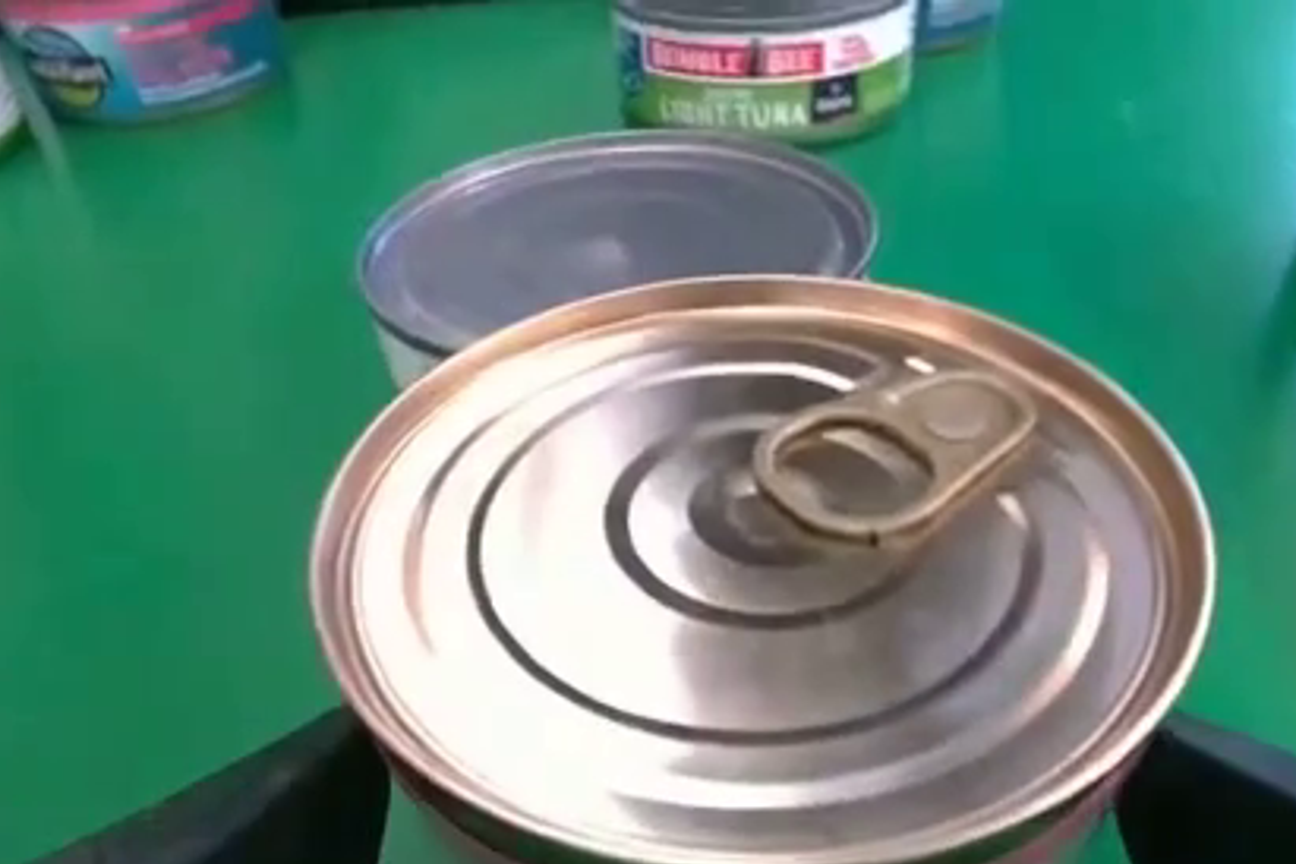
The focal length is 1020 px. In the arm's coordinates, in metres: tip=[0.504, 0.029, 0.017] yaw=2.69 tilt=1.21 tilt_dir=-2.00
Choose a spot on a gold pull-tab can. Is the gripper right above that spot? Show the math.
Gold pull-tab can: pixel (761, 600)
Where the gripper would land: (750, 745)
Offset right in the image ~ 0.000 m
Offset up in the image ~ -0.004 m
Image right, in the arm's axes = (cos(yaw), sin(yaw)) = (cos(2.69), sin(2.69)) = (-0.900, 0.436)
Image up, in the arm's axes = (-sin(yaw), cos(yaw)) = (-0.436, -0.900)
Move = offset right * image right + offset up * image up = 0.000 * (-0.900, 0.436) + (-0.004) * (-0.436, -0.900) = (0.002, 0.004) m
New position = tip + move = (0.504, 0.029) + (0.002, 0.004) = (0.506, 0.033) m
Distance to move = sqrt(0.002**2 + 0.004**2) = 0.004 m
Lined up (within 0.02 m)? 0.004 < 0.02, so yes
